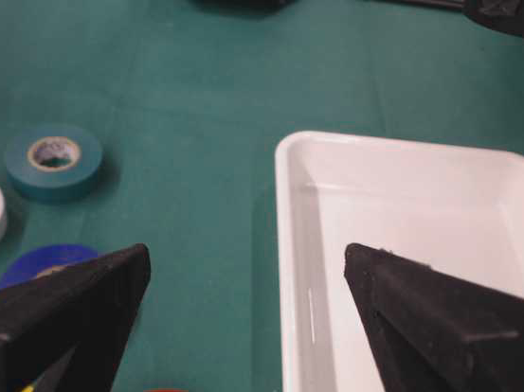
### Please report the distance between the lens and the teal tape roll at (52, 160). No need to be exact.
46 cm

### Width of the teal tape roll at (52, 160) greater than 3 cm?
yes

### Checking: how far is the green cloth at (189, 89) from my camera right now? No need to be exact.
55 cm

